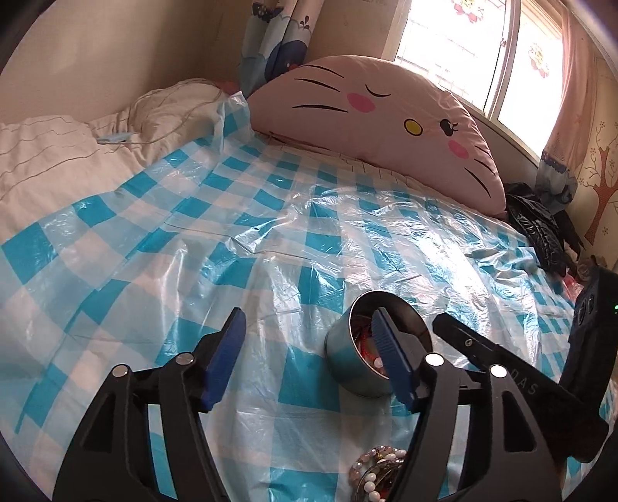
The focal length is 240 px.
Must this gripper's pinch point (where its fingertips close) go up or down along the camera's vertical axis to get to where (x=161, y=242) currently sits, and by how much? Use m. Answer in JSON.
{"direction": "up", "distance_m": 0.046}

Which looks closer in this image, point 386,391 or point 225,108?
point 386,391

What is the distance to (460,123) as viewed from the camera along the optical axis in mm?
676

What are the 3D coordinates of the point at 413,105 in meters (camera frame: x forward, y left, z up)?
(0.658, -0.372, 0.511)

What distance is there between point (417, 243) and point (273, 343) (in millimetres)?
377

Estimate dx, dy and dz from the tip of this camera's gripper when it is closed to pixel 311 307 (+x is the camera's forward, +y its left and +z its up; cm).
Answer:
(11.7, -0.5, -2.4)

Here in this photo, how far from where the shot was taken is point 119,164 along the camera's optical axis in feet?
0.969

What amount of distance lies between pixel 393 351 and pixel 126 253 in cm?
26.0

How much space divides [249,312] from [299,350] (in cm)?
5.9

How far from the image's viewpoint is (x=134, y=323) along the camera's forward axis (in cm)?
15.7

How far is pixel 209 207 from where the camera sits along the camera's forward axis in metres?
0.355

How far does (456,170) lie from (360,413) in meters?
0.836

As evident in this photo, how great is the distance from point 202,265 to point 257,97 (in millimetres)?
660

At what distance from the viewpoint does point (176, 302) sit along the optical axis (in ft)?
0.658

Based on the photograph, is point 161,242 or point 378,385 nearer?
point 378,385

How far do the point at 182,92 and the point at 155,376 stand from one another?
0.733 m

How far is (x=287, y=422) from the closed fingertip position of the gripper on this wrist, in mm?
98

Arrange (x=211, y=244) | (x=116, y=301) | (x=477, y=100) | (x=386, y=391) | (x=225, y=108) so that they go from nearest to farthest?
(x=116, y=301) → (x=386, y=391) → (x=211, y=244) → (x=225, y=108) → (x=477, y=100)

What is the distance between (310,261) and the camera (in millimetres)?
303

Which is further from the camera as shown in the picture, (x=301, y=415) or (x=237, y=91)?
(x=237, y=91)

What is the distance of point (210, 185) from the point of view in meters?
0.406

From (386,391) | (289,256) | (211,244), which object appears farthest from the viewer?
(289,256)

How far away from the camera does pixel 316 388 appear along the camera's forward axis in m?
0.180

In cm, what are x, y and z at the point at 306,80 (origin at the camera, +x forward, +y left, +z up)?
(63.2, 0.3, 55.7)

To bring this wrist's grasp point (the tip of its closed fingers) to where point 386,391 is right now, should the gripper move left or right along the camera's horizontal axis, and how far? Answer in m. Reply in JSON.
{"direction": "right", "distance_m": 0.073}

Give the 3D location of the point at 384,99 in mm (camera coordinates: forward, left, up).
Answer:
(658, -263, 517)

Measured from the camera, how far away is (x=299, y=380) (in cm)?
18.0
